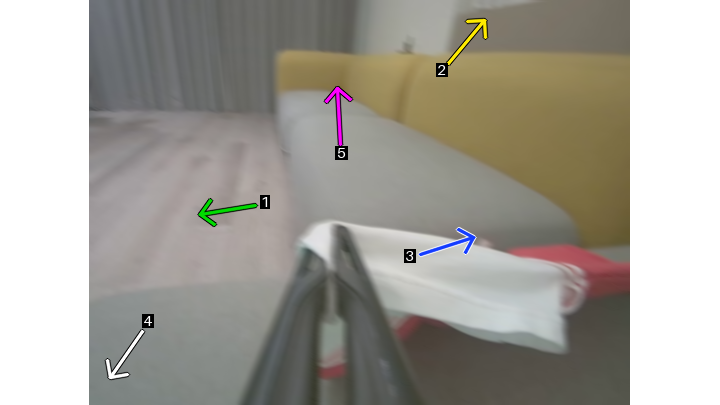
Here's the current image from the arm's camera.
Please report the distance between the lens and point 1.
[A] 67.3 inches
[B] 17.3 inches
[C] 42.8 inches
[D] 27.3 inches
[C] 42.8 inches
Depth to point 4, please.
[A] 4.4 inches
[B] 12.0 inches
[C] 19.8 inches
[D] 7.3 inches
[D] 7.3 inches
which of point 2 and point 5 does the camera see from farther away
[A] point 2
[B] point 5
[B] point 5
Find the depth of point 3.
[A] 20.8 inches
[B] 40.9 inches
[A] 20.8 inches
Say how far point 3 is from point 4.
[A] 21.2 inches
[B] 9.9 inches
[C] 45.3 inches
[A] 21.2 inches
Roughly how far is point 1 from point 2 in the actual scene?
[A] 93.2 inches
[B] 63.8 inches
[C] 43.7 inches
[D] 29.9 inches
[B] 63.8 inches
